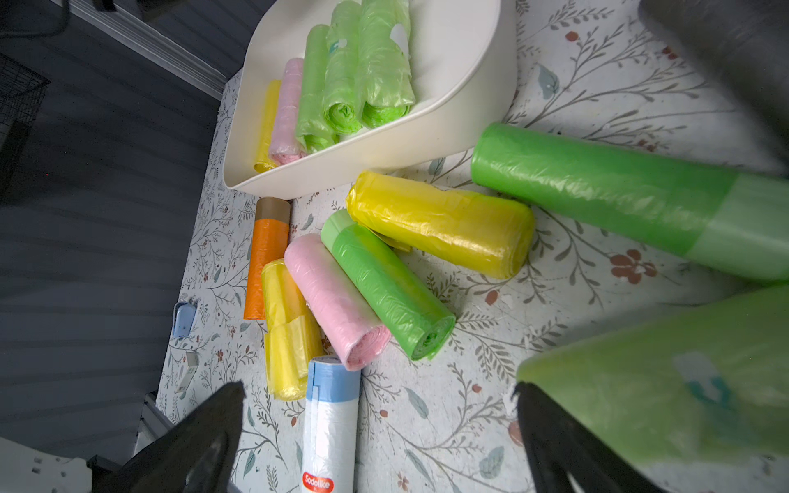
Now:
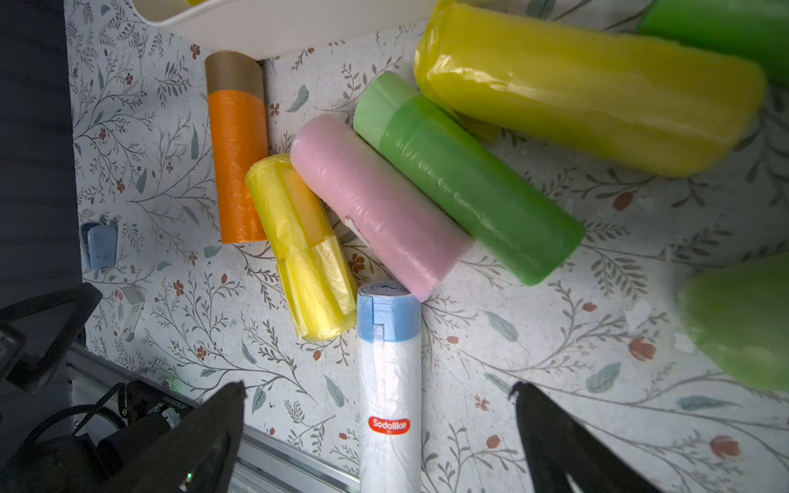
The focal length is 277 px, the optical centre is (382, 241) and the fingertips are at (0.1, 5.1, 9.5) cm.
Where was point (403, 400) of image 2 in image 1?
[329, 459]
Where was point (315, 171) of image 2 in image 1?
[294, 270]
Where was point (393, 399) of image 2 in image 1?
[321, 457]
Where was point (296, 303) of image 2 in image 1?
[271, 365]
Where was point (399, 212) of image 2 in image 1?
[332, 298]
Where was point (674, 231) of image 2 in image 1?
[528, 323]
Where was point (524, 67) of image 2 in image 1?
[395, 209]
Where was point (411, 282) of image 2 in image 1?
[338, 352]
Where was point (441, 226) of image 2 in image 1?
[358, 310]
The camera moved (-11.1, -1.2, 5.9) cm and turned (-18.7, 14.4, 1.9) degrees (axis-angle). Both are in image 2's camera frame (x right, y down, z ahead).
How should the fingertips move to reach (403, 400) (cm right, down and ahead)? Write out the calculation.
Match in image 1: (329, 459)
Lens distortion: small
Without the rotation = (329, 459) rotated by (18.7, -14.4, -1.9) degrees = (273, 351)
Disparity in x = 273 − 403 = -130 px
Pixels from centre = 273 − 382 = -109 px
Depth = (focal length × move right − pixels from centre × move ahead) / disparity = (277 × (-11.1) − (-109) × 5.9) / (-130) = (-3074.7 − (-643.1)) / (-130) = -2431.6 / (-130) = 18.7 cm
Right of the camera ≈ 1.4 cm
Down from the camera ≈ 10.0 cm
Offset = (right, down, depth) − fingertips = (1.4, 10.0, 18.7) − (0.1, 5.1, 9.5) = (1.3, 4.9, 9.2) cm
Between the fingers? no
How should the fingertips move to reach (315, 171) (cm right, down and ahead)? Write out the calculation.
Match in image 1: (294, 270)
Lens distortion: small
Without the rotation = (294, 270) rotated by (18.7, -14.4, -1.9) degrees = (205, 181)
Disparity in x = 205 − 315 = -110 px
Pixels from centre = 205 − 382 = -177 px
Depth = (focal length × move right − pixels from centre × move ahead) / disparity = (277 × (-11.1) − (-177) × 5.9) / (-110) = (-3074.7 − (-1044.3)) / (-110) = -2030.4 / (-110) = 18.5 cm
Right of the camera ≈ -4.4 cm
Down from the camera ≈ -4.4 cm
Offset = (right, down, depth) − fingertips = (-4.4, -4.4, 18.5) − (0.1, 5.1, 9.5) = (-4.5, -9.5, 9.0) cm
Between the fingers? no
